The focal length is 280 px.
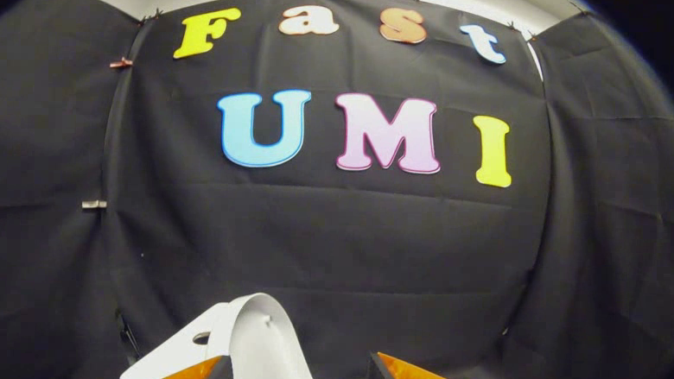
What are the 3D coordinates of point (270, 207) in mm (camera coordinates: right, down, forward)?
(-214, 65, 904)

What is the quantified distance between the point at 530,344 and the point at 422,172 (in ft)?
3.029

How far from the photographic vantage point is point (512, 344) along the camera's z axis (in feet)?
2.856

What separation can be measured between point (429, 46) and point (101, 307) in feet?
6.063

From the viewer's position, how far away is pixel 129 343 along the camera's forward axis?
818 mm

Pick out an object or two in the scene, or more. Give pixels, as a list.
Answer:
- tank [176,344]

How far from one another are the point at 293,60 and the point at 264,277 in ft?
3.026

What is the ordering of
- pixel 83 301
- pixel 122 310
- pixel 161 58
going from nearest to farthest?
pixel 83 301, pixel 122 310, pixel 161 58

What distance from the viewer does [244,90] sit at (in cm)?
95.9

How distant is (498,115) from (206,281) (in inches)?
52.33

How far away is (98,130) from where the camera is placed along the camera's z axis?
85.6 cm

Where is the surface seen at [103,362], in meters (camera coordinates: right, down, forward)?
(-1.020, 0.804, 0.676)

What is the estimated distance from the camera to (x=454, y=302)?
0.890 m

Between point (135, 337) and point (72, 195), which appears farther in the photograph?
point (135, 337)

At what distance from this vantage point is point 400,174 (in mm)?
921

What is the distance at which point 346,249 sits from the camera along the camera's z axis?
89.2cm

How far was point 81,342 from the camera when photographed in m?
0.627
